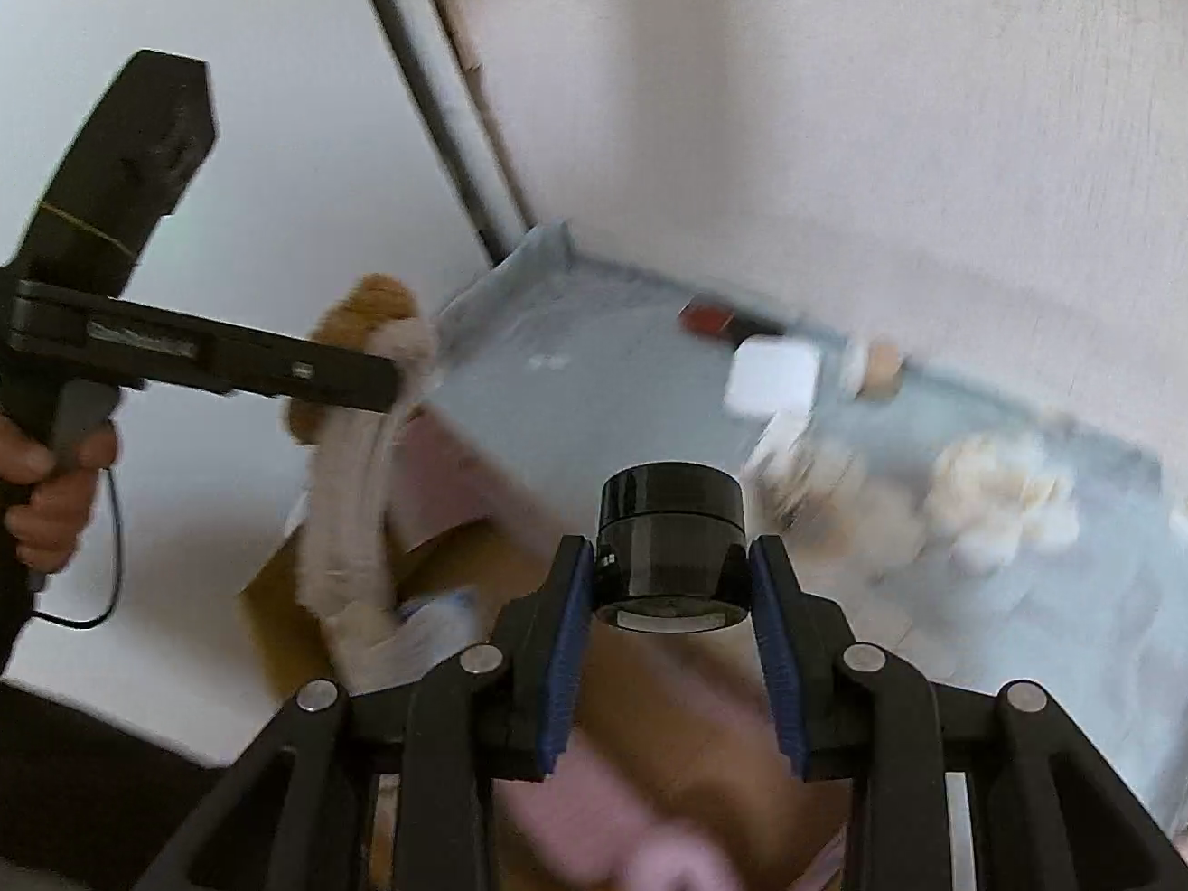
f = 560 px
The small black round jar at pixel (672, 520) is roughly 0.03 m across.
In terms of distance to the camera, between the cardboard box at pixel (640, 691) and the small black round jar at pixel (672, 520) the larger belongs to the cardboard box.
Taking depth into account, the cardboard box at pixel (640, 691) and the small black round jar at pixel (672, 520) are 0.20 m apart.
